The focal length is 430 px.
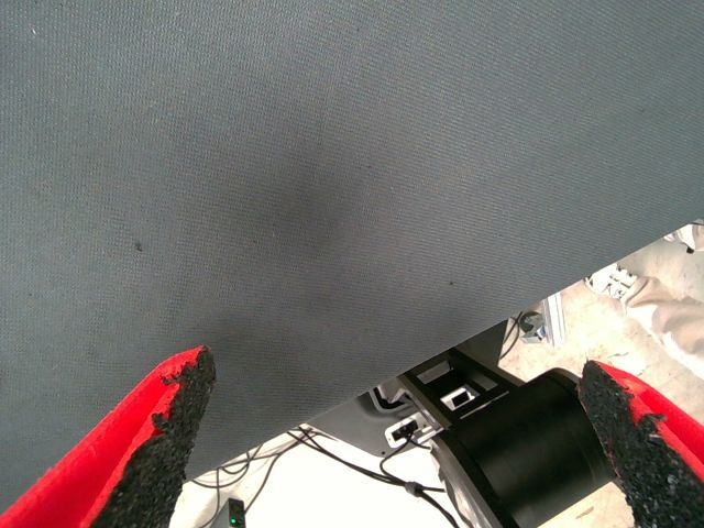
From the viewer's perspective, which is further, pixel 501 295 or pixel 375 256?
pixel 501 295

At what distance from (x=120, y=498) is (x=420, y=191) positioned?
0.116m

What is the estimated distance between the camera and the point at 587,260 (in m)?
0.178

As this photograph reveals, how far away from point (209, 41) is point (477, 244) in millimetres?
109

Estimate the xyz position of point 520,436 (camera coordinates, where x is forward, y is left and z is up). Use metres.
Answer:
(0.417, -0.158, -0.165)

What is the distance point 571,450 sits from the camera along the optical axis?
0.408 meters

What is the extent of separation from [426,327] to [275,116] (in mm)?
92

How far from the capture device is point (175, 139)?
117 millimetres

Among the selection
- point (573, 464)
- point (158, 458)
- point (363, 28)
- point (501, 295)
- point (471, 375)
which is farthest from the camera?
point (471, 375)

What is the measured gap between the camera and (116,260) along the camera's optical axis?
0.400 feet

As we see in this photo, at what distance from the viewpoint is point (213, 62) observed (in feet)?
0.374

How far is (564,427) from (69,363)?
430 millimetres

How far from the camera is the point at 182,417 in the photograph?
82mm

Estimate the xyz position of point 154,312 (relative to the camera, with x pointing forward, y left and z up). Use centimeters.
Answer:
(13.0, 6.2, -1.4)

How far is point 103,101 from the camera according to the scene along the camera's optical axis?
0.358 ft

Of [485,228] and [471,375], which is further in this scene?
[471,375]

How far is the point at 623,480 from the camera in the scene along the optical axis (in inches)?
3.20

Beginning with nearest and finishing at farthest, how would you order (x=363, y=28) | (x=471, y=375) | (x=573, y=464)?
(x=363, y=28) → (x=573, y=464) → (x=471, y=375)

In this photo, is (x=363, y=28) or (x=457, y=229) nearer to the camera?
(x=363, y=28)

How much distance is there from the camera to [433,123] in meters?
0.139

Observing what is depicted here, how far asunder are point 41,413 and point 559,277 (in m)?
0.189

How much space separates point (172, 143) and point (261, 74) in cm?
3.1

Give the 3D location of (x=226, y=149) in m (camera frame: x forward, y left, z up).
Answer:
(0.122, 0.038, 0.034)
